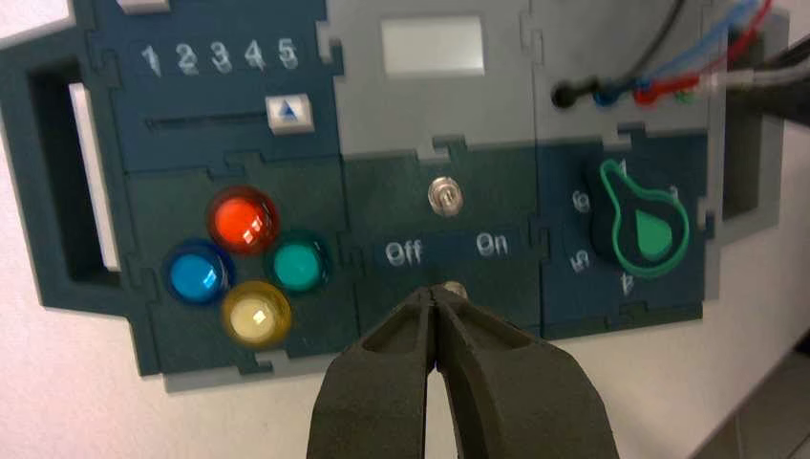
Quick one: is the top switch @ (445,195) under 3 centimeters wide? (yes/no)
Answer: yes
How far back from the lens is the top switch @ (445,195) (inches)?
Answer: About 8.3 inches from the camera.
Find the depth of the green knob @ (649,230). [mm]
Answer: Somewhere near 206 millimeters.
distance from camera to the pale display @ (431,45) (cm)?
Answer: It's 20.0 centimeters away.
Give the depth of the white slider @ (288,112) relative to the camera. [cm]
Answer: Close to 18.2 centimeters.
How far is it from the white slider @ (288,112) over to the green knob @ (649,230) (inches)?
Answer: ~7.2 inches
